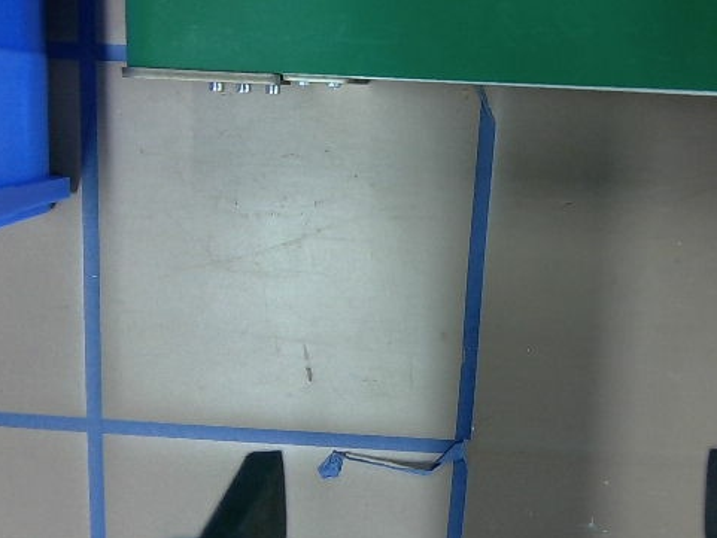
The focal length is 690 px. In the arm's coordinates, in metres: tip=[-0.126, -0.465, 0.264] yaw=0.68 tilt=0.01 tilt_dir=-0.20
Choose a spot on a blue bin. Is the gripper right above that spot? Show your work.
Blue bin: at (12, 187)
Where the gripper would land: (467, 253)
Offset right in the picture ≈ -0.244 m
Offset up in the picture ≈ 0.051 m
Picture right, in the arm's axes = (cos(yaw), sin(yaw)) = (cos(0.68), sin(0.68)) = (0.778, 0.629)
Picture up, in the arm's axes = (-sin(yaw), cos(yaw)) = (-0.629, 0.778)
Move = offset right × picture right + offset up × picture up = -0.244 × (0.778, 0.629) + 0.051 × (-0.629, 0.778) = (-0.222, -0.114) m
Target = tip + move = (-0.126, -0.465) + (-0.222, -0.114) = (-0.348, -0.579) m
Length of the move = √((-0.222)² + (-0.114)²) = 0.250 m
Lined up (within 0.02 m)? 0.250 ≥ 0.02, so no
